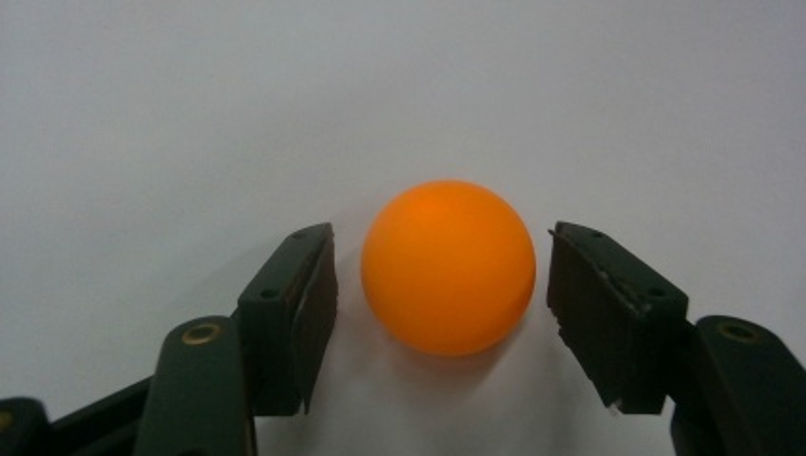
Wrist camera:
1. Before I do anything, I need to know how wide the orange ball is. I need it in millimetres. Leave out the unit.
36
